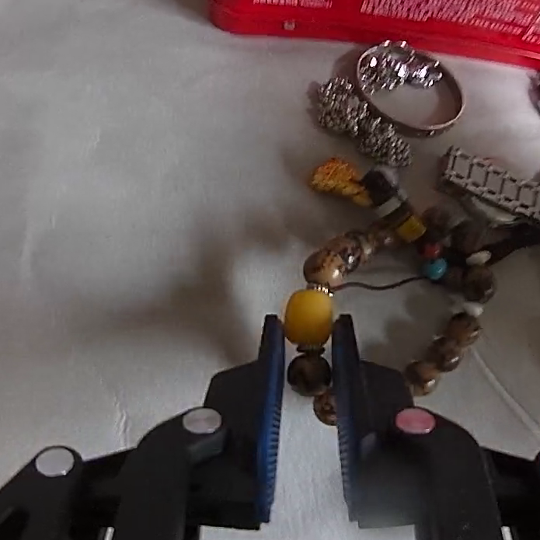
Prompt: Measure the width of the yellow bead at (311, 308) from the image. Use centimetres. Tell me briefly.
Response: The yellow bead at (311, 308) is roughly 1.2 cm across.

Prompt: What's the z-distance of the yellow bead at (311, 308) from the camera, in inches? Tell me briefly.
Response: The yellow bead at (311, 308) sits 4.7 in from the camera.

